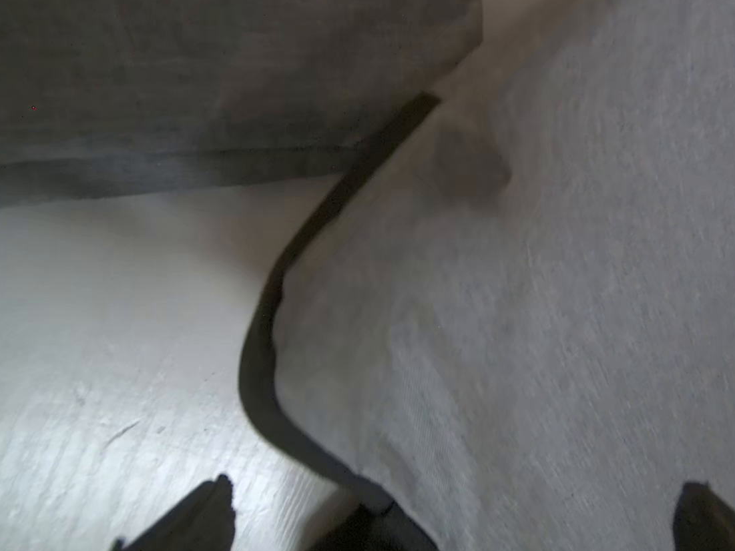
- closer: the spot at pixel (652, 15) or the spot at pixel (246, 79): spot at pixel (246, 79)
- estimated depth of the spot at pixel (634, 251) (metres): 0.159
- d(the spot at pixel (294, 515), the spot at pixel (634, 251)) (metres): 0.163
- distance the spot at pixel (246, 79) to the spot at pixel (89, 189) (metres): 0.045
